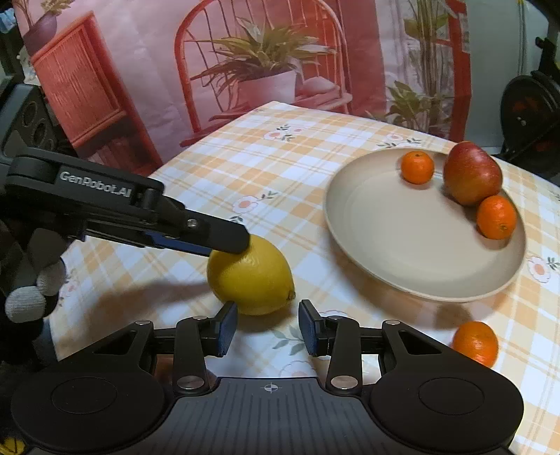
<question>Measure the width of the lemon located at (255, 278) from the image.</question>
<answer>5.2cm</answer>
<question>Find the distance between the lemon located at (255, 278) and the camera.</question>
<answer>15.8cm</answer>
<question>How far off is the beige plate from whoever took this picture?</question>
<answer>20.6cm</answer>
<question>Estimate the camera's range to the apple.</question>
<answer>17.3cm</answer>
